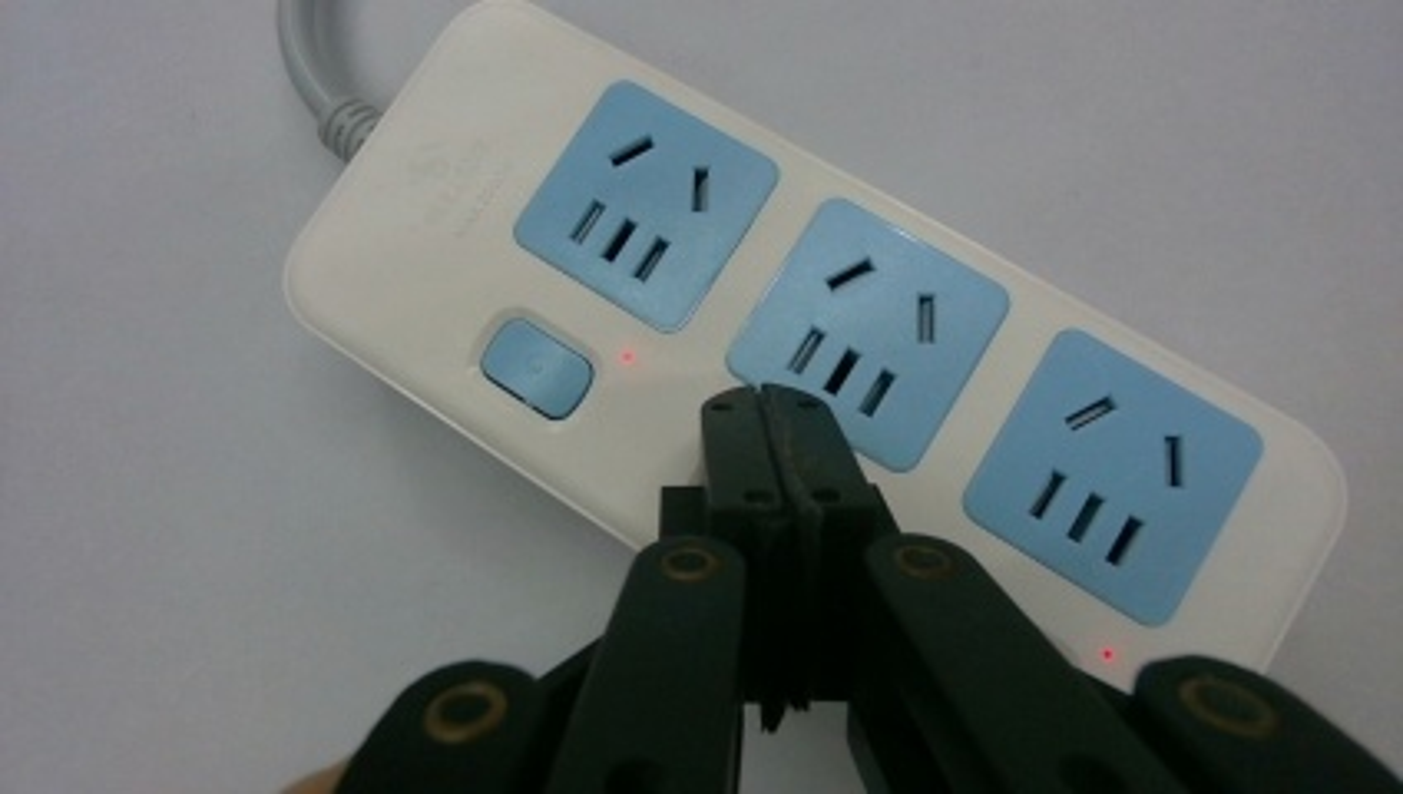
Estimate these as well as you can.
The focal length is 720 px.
length the blue switch please
I make the blue switch about 0.7 inches.
Estimate how far the blue switch at (544, 372) lies from the power strip at (580, 256) in the physical scene.
I'd say 0.8 inches.
Before I do anything, I need to know how wide the blue switch is.
Close to 0.4 inches.
